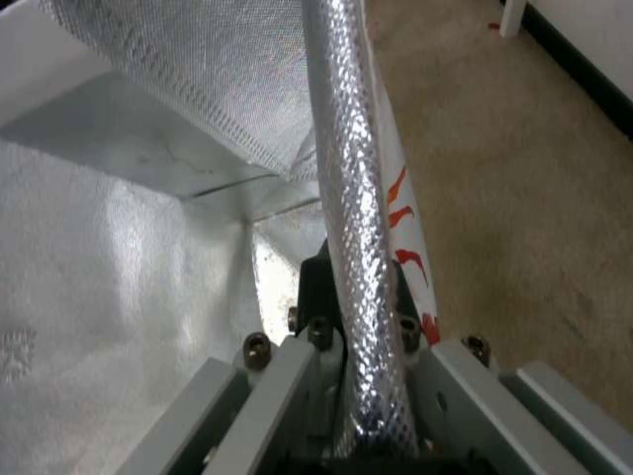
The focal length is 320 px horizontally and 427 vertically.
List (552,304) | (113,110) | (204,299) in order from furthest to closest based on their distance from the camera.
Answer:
(552,304) > (204,299) > (113,110)

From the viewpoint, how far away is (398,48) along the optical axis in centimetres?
99.9

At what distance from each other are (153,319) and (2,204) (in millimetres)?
106

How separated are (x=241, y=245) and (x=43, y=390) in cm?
17.3

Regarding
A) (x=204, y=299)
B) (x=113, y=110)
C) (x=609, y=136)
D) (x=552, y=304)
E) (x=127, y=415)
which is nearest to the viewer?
(x=113, y=110)

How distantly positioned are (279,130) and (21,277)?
0.510 ft

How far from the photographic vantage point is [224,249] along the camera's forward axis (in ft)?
1.00

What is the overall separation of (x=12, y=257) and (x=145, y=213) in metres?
0.08

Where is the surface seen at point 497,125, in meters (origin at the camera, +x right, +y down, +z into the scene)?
(0.457, -0.218, 0.808)

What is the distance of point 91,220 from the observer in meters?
0.20

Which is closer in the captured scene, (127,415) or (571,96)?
(127,415)

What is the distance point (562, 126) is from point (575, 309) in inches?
15.43

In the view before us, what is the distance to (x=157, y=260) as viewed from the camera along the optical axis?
0.25 m

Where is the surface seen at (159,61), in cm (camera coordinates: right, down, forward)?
(-6.7, -5.7, 13.6)

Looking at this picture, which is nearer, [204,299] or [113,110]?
[113,110]

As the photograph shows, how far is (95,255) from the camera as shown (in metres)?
0.21

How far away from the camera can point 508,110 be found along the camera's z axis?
82.8cm

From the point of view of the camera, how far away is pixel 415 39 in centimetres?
101.1

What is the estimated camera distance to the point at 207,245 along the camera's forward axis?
0.29m

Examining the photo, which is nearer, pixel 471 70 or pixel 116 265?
pixel 116 265

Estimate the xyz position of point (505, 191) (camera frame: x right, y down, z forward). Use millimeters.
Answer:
(419, -80, 710)

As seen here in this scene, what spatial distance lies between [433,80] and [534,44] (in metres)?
0.33

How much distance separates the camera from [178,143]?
0.21 metres
